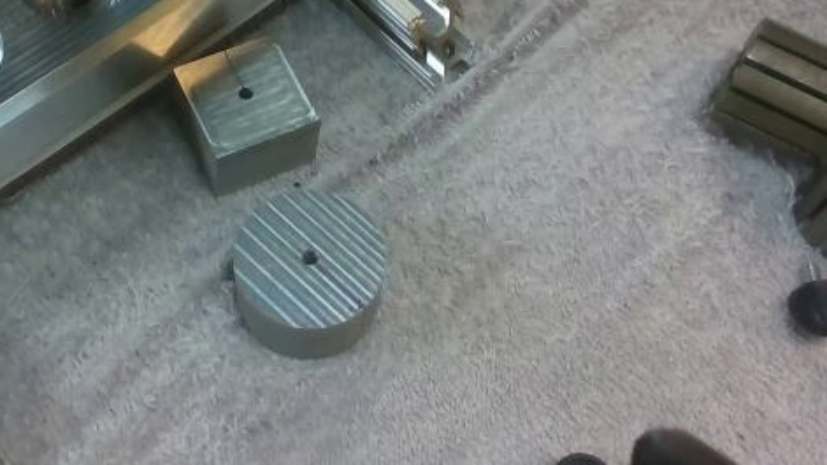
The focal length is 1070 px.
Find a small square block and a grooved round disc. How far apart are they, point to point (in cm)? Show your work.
Small square block: pixel (244, 116), depth: about 36.4 cm
Grooved round disc: pixel (309, 265), depth: about 34.0 cm
Gap in the image plane: about 5.4 cm
Depth gap = 36.4 - 34.0 = 2.4 cm
Straight-line distance = sqrt(gap in the image plane^2 + depth gap^2) = sqrt(5.4^2 + 2.4^2) = 5.9 cm
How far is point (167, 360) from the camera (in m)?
0.353
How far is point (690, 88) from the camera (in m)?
0.406
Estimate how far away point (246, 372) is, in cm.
35.2
